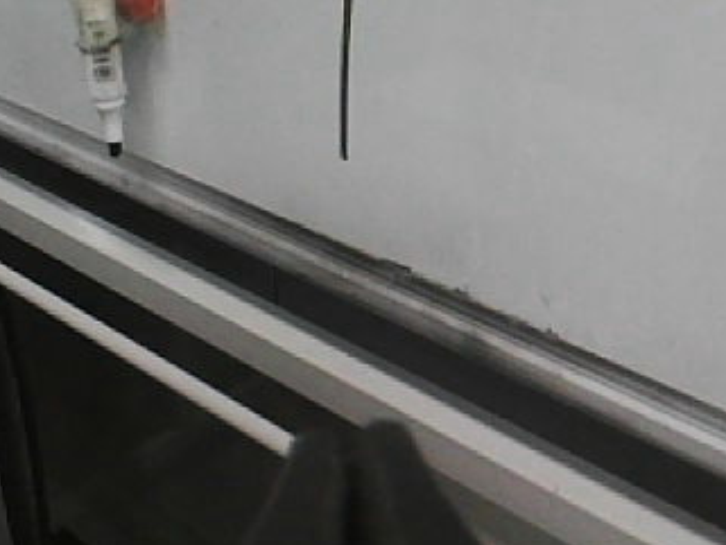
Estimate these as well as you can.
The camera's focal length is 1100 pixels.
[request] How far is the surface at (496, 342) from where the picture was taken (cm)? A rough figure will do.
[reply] It's roughly 35 centimeters from the lens.
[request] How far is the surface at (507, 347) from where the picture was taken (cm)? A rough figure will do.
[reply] It's roughly 35 centimeters from the lens.
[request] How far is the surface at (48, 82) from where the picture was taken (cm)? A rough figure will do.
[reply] It's roughly 48 centimeters from the lens.
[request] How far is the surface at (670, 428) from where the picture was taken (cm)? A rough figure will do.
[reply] It's roughly 31 centimeters from the lens.
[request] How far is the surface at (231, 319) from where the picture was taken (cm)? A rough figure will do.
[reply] It's roughly 45 centimeters from the lens.
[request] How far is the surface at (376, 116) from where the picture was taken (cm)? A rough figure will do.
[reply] It's roughly 35 centimeters from the lens.
